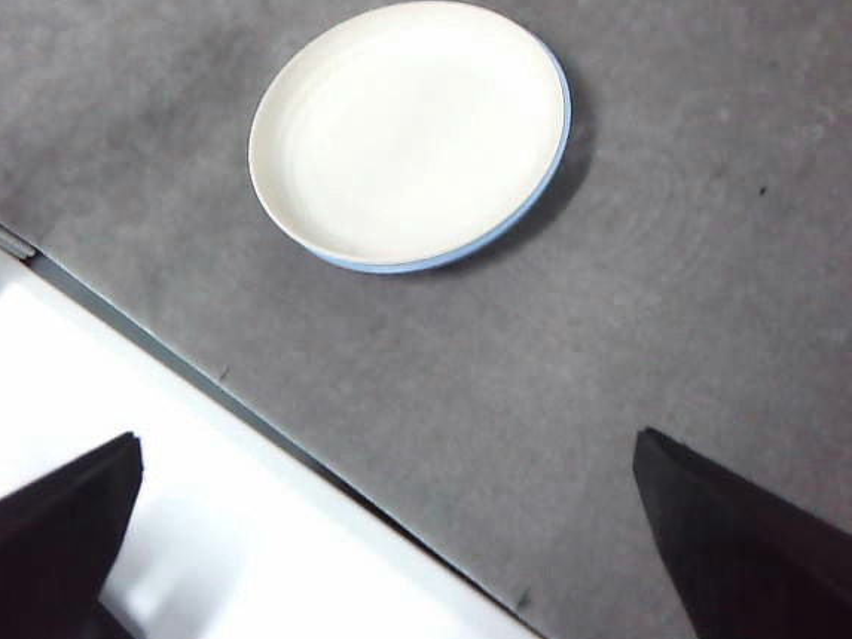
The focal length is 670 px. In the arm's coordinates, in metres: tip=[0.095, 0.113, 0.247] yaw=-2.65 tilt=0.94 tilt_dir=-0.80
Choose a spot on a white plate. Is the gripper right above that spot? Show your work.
White plate: at (411, 133)
Spot straight below the gripper: (566, 589)
Error right in the picture ≈ -0.063 m
Error up in the picture ≈ 0.279 m
Picture right, in the arm's axes = (cos(yaw), sin(yaw)) = (cos(-2.65), sin(-2.65)) = (-0.882, -0.472)
Picture up, in the arm's axes = (-sin(yaw), cos(yaw)) = (0.472, -0.882)
Move = error right · picture right + error up · picture up = -0.063 · (-0.882, -0.472) + 0.279 · (0.472, -0.882) = (0.187, -0.216) m
Target = tip + move = (0.095, 0.113) + (0.187, -0.216) = (0.282, -0.103) m
Distance to move = √(0.187² + (-0.216)²) = 0.286 m
Lined up (within 0.02 m)? 0.286 ≥ 0.02, so no
